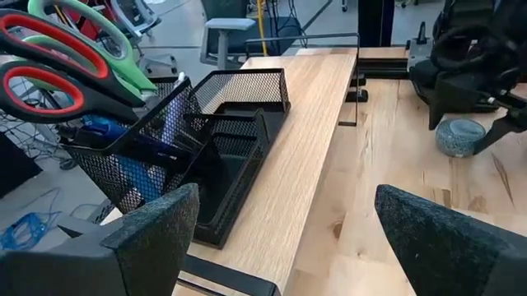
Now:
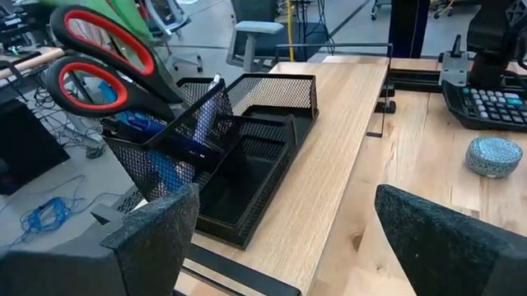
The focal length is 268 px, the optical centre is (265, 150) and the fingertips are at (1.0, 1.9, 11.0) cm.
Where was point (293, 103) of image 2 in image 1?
[264, 97]
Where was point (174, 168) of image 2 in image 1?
[145, 173]
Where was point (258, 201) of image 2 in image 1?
[233, 199]
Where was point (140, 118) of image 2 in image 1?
[99, 123]
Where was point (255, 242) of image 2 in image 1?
[232, 240]
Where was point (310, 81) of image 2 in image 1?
[278, 74]
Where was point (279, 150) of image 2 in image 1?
[251, 145]
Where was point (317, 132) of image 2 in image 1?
[290, 125]
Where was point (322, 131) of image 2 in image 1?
[294, 123]
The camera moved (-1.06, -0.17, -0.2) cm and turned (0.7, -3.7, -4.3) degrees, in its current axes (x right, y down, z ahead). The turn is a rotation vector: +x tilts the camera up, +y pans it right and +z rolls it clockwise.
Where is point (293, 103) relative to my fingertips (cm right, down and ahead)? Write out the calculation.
Same point in image 1: (264, 97)
Lens distortion: small
With the camera's turn undone = (264, 97) rotated by (-0.7, 3.7, 4.3) degrees = (285, 101)
Disparity in x = 285 - 293 = -8 px, too small to triangulate
Estimated depth ≈ 35.6 cm
Right of the camera ≈ 3.7 cm
Down from the camera ≈ -6.4 cm
From the fingertips = (right, down, depth) - fingertips = (3.7, -6.4, 35.6) - (1.0, 1.9, 11.0) = (2.7, -8.3, 24.6) cm
Between the fingers? no
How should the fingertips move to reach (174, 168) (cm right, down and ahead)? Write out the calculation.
Same point in image 1: (145, 173)
Lens distortion: small, but the point shifts too little to triangulate reliably
Estimated depth ≈ 22.3 cm
Right of the camera = (x - centre x) × depth / focal length = (174 - 265) × 22.3 / 268 = -7.6 cm
Down from the camera = (y - centre y) × depth / focal length = (168 - 150) × 22.3 / 268 = 1.5 cm
From the fingertips = (right, down, depth) - fingertips = (-7.6, 1.5, 22.3) - (1.0, 1.9, 11.0) = (-8.6, -0.4, 11.3) cm
Between the fingers? no
